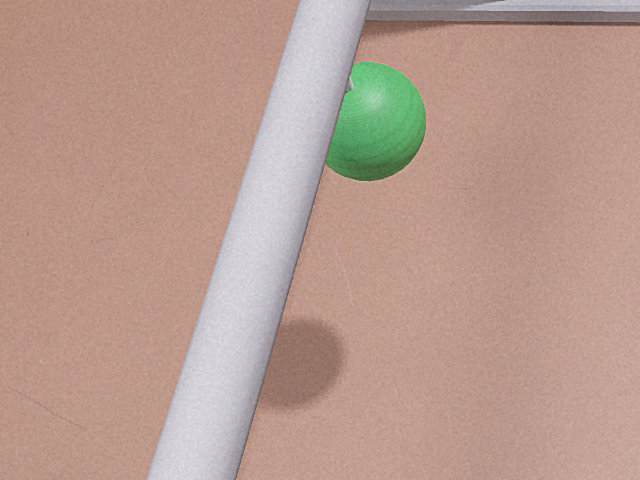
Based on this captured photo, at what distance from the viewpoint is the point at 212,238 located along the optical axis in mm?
531

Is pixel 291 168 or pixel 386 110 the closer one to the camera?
pixel 291 168

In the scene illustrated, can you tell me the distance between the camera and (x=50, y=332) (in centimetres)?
52.9

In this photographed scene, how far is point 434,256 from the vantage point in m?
0.491

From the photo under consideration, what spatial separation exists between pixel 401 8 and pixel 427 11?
0.014 meters

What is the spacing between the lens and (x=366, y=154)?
341 mm

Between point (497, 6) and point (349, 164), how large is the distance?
0.230 meters

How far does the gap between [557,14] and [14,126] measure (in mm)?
307

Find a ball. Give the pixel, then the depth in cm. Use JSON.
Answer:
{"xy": [377, 124], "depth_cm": 33.7}

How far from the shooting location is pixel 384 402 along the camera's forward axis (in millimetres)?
462

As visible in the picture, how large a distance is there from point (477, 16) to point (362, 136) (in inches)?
9.26

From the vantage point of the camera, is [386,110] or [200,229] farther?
[200,229]

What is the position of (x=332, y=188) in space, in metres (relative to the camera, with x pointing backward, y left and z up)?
(-0.526, -0.006, 0.025)

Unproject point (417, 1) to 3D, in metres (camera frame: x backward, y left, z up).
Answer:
(-0.555, -0.051, 0.125)

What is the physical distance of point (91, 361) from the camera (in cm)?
51.4

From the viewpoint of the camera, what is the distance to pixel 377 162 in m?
0.343

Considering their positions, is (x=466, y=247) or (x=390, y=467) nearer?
(x=390, y=467)

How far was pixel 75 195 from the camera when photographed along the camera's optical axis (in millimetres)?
570
